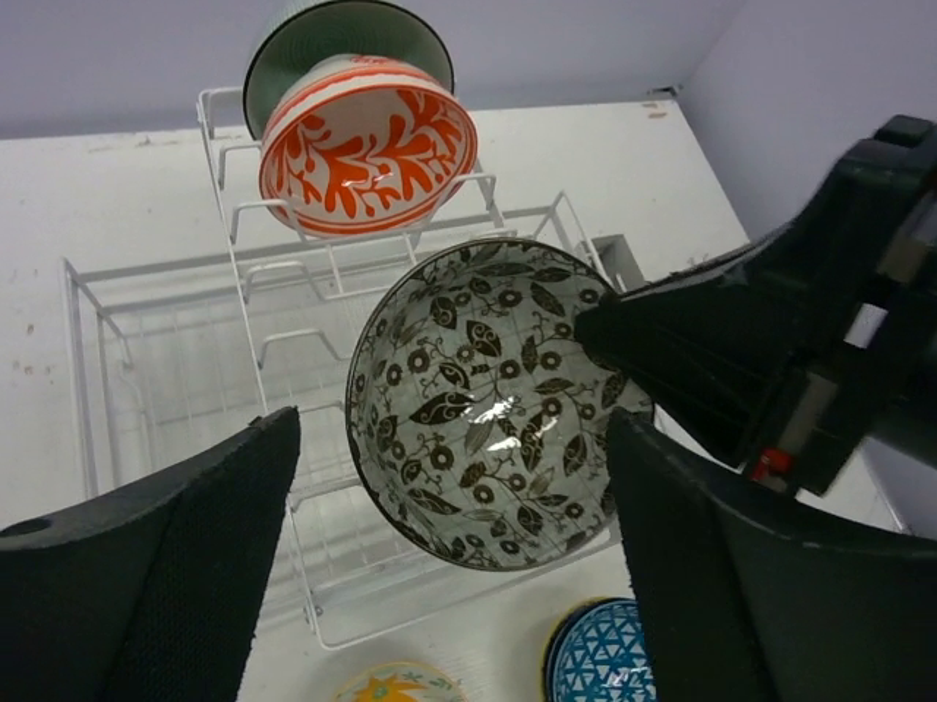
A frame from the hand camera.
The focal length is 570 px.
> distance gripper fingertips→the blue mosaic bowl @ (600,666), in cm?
35.9 centimeters
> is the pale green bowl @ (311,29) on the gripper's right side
No
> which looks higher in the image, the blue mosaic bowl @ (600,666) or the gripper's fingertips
The gripper's fingertips
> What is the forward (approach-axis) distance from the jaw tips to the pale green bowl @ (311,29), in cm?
20.8 centimeters
